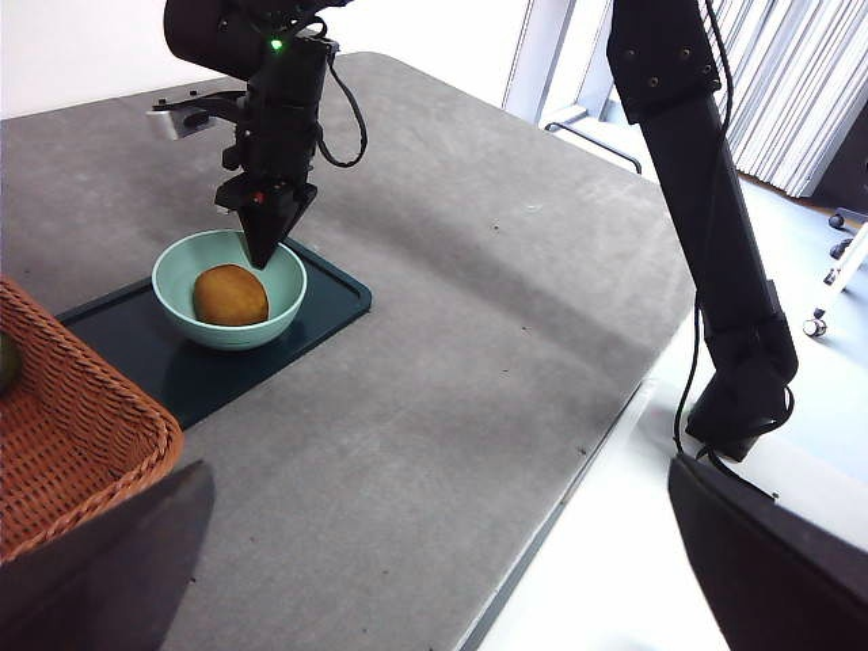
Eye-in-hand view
Input: How far laterally do the gripper fingers have to travel to be aligned with the brown wicker basket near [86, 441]?
Output: 24.6 cm left
Input: How far laterally do the gripper fingers have to travel to be aligned with the dark tray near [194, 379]?
Output: 20.5 cm left
Input: How much further along its pointing direction must the tool tip go to reach the level of the brown wicker basket?
Output: 26.4 cm
